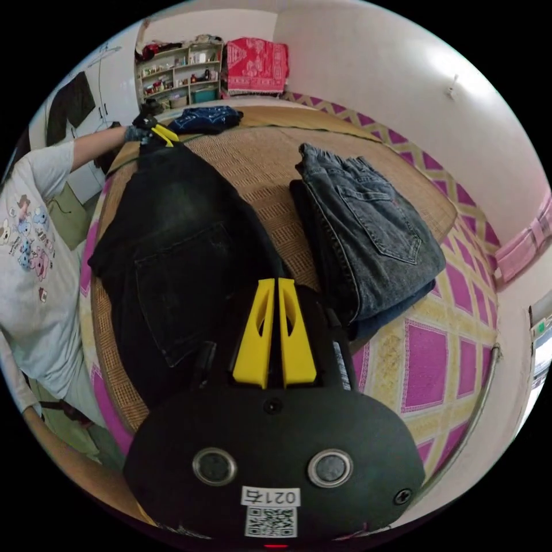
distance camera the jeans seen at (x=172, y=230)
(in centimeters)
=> Around 30.0 centimeters.
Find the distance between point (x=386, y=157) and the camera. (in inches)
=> About 33.2 inches from the camera.
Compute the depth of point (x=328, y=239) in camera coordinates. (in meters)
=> Its depth is about 0.279 meters.
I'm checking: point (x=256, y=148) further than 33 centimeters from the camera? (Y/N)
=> Y
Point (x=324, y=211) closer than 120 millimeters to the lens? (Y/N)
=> N
